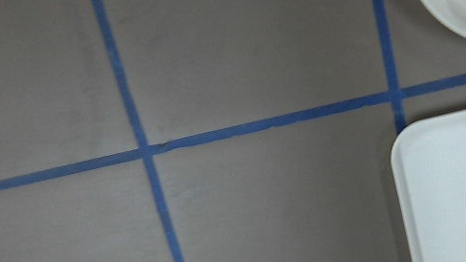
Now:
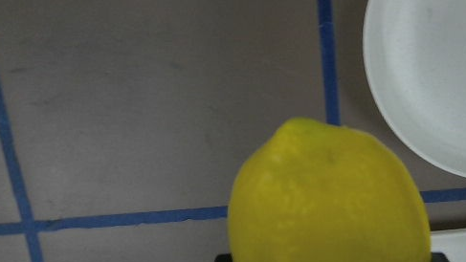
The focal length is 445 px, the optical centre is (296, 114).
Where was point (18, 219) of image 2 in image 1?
[136, 146]
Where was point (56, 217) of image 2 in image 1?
[166, 140]
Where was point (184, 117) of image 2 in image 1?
[258, 38]
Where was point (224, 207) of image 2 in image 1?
[299, 113]
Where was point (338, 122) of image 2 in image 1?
[387, 23]
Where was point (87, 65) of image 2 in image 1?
[176, 7]
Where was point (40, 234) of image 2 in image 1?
[155, 157]
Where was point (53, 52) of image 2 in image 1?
[148, 0]
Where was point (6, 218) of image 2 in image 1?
[126, 147]
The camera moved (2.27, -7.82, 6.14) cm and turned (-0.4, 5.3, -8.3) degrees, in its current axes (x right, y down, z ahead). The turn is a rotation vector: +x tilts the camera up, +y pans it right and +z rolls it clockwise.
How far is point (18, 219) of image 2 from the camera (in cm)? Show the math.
Same point in image 1: (136, 146)
Lens distortion: small
Without the rotation = (136, 146) rotated by (0.4, -5.3, 8.3) degrees = (85, 117)
Parallax in y = 117 − 219 = -102 px
Pixels from centre = 117 − 114 = 3 px
Depth = (focal length × move down − pixels from centre × move ahead) ÷ parallax = (445 × (-7.82) − 3 × 6.14) ÷ (-102) = (-3479.9 − 18.42) ÷ (-102) = -3498.32 ÷ (-102) = 34.3 cm
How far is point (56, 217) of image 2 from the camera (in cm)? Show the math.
Same point in image 1: (166, 140)
Lens distortion: small
Without the rotation = (166, 140) rotated by (0.4, -5.3, 8.3) degrees = (118, 115)
Parallax in y = 115 − 217 = -102 px
Pixels from centre = 115 − 114 = 1 px
Depth = (focal length × move down − pixels from centre × move ahead) ÷ parallax = (445 × (-7.82) − 1 × 6.14) ÷ (-102) = (-3479.9 − 6.14) ÷ (-102) = -3486.04 ÷ (-102) = 34.2 cm
